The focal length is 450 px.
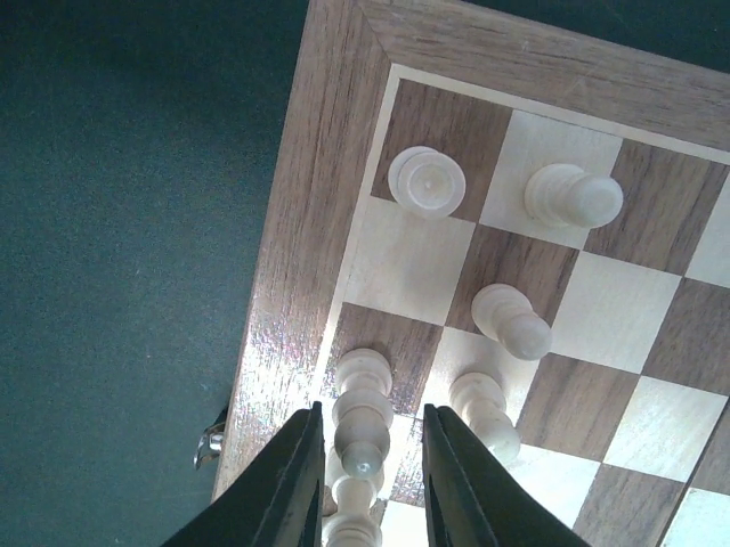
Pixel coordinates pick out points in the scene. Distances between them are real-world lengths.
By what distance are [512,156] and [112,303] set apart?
138mm

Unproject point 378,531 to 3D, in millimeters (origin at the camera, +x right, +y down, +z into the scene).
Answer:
(4, 63, 108)

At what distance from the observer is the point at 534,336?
10.0 cm

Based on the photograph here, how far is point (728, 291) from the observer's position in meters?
0.123

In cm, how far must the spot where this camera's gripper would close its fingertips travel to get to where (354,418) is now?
0.7

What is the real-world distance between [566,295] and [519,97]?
5.5cm

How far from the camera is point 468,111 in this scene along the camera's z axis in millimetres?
114

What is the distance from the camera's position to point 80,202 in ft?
0.481

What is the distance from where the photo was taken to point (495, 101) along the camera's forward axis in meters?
0.113

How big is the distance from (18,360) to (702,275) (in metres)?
0.224

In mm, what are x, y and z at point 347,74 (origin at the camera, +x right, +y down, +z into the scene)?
(-3, -51, 113)

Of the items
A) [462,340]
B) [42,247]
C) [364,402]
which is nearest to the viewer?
[364,402]

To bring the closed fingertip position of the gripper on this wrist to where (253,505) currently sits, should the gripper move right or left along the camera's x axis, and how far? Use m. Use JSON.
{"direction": "left", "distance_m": 0.016}

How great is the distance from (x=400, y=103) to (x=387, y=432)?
0.081 metres

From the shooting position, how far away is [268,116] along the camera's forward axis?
0.139 meters

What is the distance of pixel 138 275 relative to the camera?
152 mm

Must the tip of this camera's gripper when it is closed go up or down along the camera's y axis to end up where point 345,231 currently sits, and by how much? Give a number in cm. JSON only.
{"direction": "up", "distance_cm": 4.5}

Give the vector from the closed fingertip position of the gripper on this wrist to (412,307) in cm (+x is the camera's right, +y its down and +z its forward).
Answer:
(1.2, -2.4, 3.1)

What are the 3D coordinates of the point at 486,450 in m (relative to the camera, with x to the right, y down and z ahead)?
(0.020, 0.028, 0.070)

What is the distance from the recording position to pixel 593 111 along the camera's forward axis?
0.113 metres

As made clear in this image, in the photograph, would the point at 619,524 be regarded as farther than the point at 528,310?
Yes

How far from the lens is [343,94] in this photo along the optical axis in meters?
0.114

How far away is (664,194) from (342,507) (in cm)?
11.9

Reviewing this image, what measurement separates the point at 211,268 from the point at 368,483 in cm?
8.5

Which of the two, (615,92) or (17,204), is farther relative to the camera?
(17,204)

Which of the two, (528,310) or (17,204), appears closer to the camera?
(528,310)

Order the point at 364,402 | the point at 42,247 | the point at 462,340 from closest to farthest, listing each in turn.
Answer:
1. the point at 364,402
2. the point at 462,340
3. the point at 42,247
